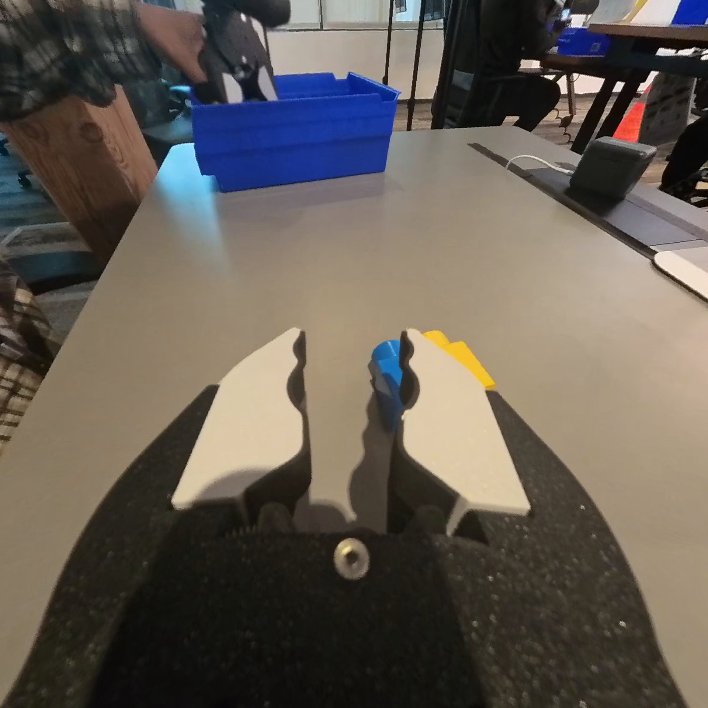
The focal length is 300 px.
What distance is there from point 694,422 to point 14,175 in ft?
13.359

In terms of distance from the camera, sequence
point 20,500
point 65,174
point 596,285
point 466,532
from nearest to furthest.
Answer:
1. point 466,532
2. point 20,500
3. point 596,285
4. point 65,174

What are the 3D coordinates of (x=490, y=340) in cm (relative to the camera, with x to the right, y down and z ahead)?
(11.4, -1.1, 24.8)

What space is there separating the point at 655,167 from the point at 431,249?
389.7cm

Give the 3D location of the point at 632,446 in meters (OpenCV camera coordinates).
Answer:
(0.176, 0.059, 0.188)

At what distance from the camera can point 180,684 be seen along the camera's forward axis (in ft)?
0.122

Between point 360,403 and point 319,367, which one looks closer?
point 360,403

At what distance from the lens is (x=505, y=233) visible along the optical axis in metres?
0.364

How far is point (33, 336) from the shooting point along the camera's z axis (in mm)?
278

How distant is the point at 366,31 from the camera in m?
3.702

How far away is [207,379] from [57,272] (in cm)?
36.5

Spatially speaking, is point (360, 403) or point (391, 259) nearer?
point (360, 403)

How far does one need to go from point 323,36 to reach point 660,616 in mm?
5373

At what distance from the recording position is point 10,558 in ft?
0.486

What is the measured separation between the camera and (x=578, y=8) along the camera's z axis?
307.0 cm

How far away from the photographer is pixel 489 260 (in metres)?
0.327

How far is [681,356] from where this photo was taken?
0.236 m
